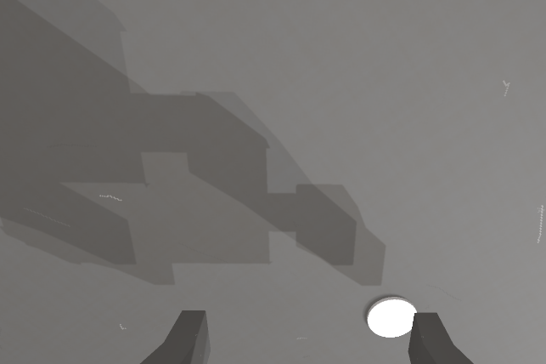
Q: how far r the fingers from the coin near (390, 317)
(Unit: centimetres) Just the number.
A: 4.5
